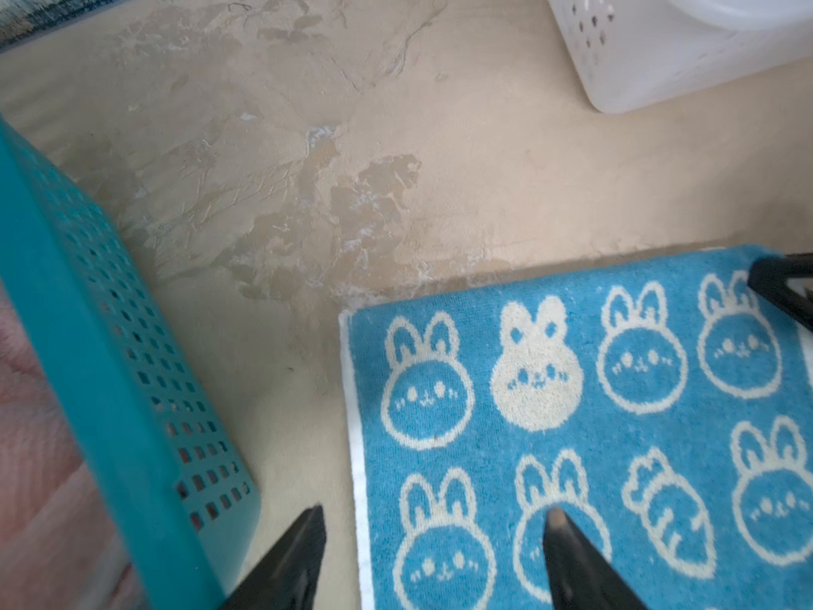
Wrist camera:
So, the pink towel at (45,553) or the white basket at (648,56), which would you say is farther from the gripper's fingertips?
A. the pink towel
B. the white basket
Answer: B
In this image, would the teal basket at (187,535) be right or left of the white basket at (648,56)?
A. right
B. left
Answer: B
Compared with the white basket at (648,56), is the teal basket at (187,535) farther from the camera or closer to it?
A. farther
B. closer
Answer: B
Tell me whether the white basket at (648,56) needs to go down or up in the image to reach the teal basket at (187,535).
A. down
B. up
Answer: A
